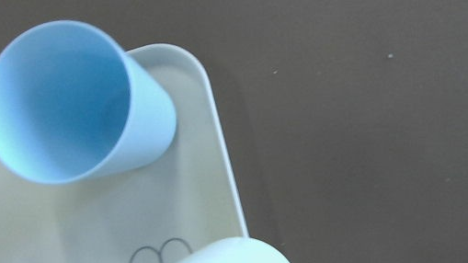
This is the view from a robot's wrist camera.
1. i need the depth for the blue cup
~25.6cm
2. open gripper how much for the blue cup?
~8.1cm
